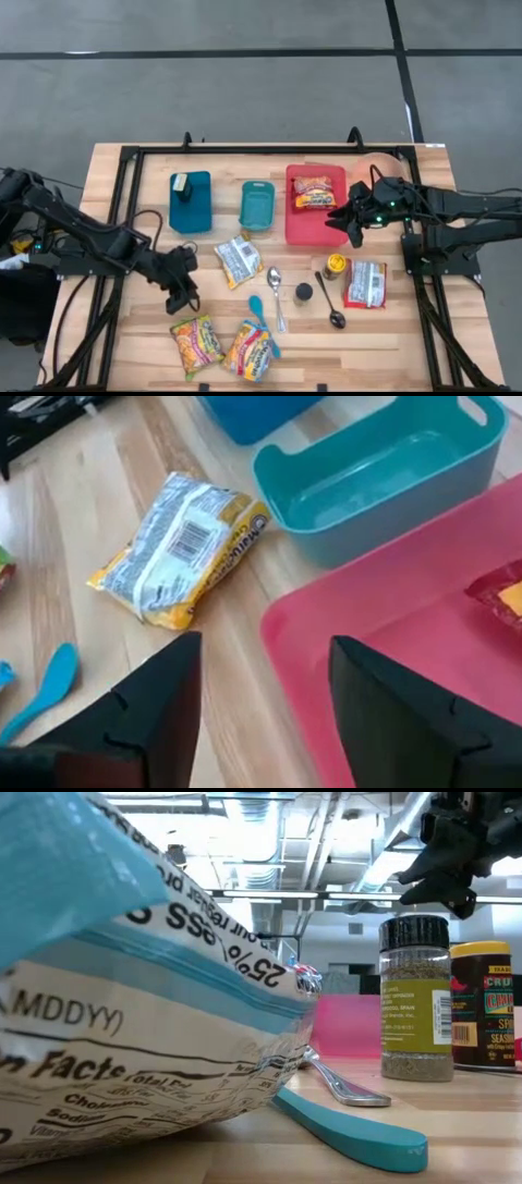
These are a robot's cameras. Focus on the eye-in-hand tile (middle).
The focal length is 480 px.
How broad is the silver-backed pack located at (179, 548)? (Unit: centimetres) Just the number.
12.1
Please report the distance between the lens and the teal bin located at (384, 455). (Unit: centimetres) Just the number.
37.5
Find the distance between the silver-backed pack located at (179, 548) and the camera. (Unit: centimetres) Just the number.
36.4
